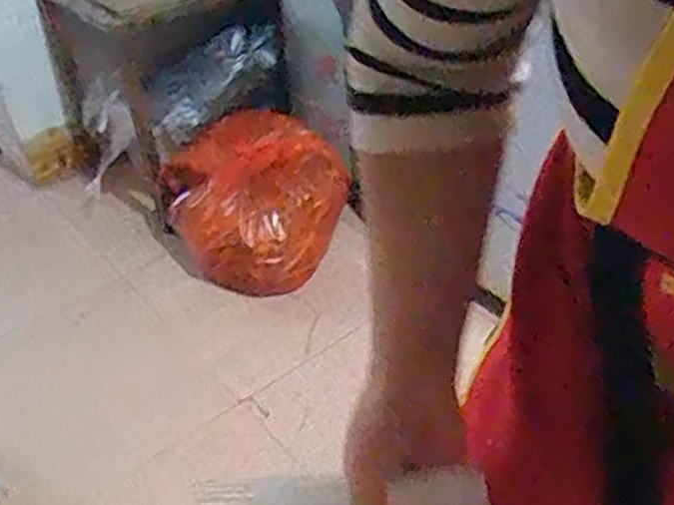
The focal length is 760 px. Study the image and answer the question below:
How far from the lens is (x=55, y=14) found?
192.8 centimetres

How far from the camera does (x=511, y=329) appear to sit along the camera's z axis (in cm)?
49.3

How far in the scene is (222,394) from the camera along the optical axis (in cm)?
148.1

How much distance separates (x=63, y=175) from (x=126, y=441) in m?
1.01

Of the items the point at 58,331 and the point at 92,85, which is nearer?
the point at 58,331

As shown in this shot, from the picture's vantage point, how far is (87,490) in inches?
51.21

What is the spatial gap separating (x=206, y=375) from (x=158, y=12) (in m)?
0.84

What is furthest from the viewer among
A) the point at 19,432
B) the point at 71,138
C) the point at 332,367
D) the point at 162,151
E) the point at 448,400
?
the point at 71,138

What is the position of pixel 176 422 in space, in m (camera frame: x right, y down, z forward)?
(-0.302, 0.319, 1.422)

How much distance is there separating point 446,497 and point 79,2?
152.0 cm

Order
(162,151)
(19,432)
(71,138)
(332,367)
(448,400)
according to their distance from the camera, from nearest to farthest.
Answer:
1. (448,400)
2. (19,432)
3. (332,367)
4. (162,151)
5. (71,138)

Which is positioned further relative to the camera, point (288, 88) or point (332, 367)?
point (288, 88)

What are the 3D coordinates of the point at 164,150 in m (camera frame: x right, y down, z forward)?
(-0.416, -0.246, 1.823)

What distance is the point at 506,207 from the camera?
1.584 ft

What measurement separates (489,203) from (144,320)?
4.216ft

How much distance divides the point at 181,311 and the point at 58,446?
41.7cm

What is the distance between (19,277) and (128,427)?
0.68m

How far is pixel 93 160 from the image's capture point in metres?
2.04

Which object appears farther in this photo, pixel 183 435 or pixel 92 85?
pixel 92 85

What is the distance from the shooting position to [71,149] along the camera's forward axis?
210.3cm

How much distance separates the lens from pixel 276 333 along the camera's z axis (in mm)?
1584

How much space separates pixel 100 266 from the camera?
1.96 metres

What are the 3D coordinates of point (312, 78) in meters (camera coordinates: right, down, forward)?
(-0.060, -0.417, 1.815)
